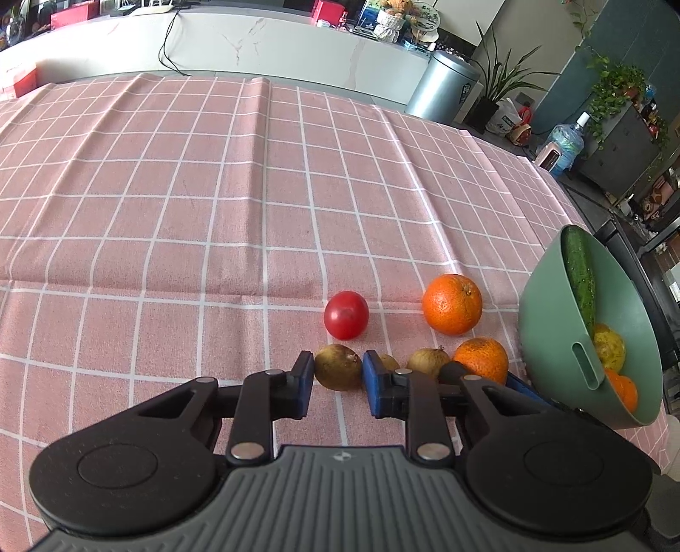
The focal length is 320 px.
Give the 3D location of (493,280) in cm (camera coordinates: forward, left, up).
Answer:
(27.0, -14.1, 0.3)

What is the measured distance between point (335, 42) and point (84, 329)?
5.027 feet

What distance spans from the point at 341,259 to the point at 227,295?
83 millimetres

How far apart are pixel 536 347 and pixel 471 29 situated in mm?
1985

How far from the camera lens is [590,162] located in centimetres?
191.1

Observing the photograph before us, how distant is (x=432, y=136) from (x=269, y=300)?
0.354 metres

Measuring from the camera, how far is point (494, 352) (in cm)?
16.8

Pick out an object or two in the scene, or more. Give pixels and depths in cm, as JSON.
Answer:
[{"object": "metal bin", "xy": [442, 91], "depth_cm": 122.4}, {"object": "red tomato", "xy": [345, 314], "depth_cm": 17.8}]

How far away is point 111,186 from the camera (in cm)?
19.4

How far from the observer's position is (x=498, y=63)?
1330mm

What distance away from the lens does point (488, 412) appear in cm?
7.2

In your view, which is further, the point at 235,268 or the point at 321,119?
the point at 321,119

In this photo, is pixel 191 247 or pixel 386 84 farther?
pixel 386 84

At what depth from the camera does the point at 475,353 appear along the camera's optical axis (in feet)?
0.559

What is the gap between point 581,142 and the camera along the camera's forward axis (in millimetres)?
1650

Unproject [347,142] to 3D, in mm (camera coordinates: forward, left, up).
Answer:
(320, -7, 153)

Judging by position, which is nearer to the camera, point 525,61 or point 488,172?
point 488,172

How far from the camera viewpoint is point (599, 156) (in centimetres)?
184.1
